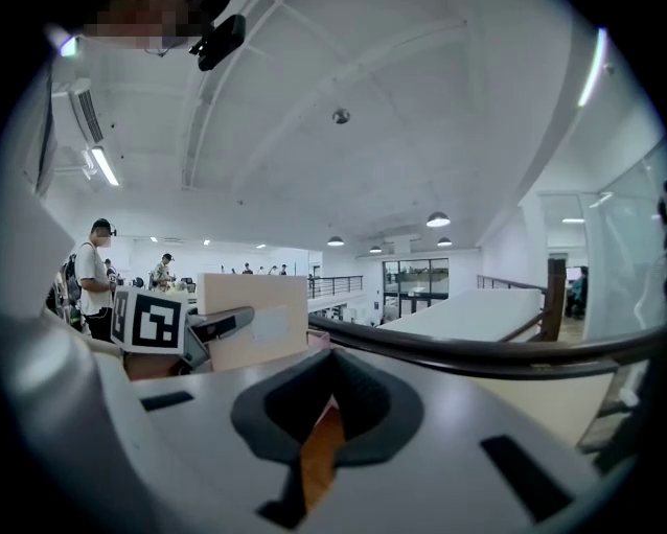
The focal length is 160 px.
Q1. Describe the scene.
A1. A wide fisheye view shows dark gripper fingers above a pale surface, with a cream-coloured box-like object and a black-and-white square marker beyond them. Several people stand in the background on the left. Dome-shaped lamps hang from the white ceiling, and there are railings and glass doors further back.

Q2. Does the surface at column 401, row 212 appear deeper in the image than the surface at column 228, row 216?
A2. Yes.

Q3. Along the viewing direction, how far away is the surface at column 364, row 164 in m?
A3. Around 3.06 m.

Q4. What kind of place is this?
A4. It is a large, bright indoor space with white walls and a high white ceiling.

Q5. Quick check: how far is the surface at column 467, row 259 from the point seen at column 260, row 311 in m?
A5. Around 7.74 m.

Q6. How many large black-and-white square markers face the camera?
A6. Just one.

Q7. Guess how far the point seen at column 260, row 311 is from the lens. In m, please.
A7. Around 0.25 m.

